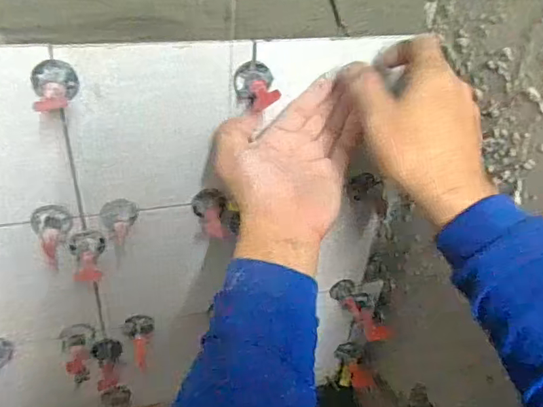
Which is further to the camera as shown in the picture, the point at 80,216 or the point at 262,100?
the point at 80,216

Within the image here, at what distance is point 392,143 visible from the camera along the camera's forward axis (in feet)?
1.077

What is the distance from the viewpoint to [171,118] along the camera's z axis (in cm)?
41.3

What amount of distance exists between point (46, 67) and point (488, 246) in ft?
1.059

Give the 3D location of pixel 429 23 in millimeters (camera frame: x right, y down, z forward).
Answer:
(148, -168, 465)

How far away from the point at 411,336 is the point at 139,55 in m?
0.423

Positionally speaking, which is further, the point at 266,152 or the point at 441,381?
the point at 441,381

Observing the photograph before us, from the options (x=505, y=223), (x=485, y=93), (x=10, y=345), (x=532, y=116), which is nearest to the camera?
(x=505, y=223)

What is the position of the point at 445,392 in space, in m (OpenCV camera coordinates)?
(0.186, 0.203, 0.533)

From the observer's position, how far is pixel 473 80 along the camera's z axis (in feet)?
1.375

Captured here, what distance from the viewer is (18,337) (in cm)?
49.8

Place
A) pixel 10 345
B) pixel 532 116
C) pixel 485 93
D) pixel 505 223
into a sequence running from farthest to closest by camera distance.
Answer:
pixel 10 345 > pixel 485 93 > pixel 532 116 > pixel 505 223

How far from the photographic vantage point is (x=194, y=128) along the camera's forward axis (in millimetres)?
424

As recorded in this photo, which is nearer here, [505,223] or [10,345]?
[505,223]

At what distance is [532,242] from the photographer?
11.47 inches

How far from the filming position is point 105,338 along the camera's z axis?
1.731 ft

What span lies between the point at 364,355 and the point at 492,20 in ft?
1.431

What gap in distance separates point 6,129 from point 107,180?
86mm

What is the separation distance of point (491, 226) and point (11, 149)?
354 mm

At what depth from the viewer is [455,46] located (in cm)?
43.7

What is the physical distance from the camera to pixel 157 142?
422mm

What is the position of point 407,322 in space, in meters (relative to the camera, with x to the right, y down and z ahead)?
(0.160, 0.139, 0.582)

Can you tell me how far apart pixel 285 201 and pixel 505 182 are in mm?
180
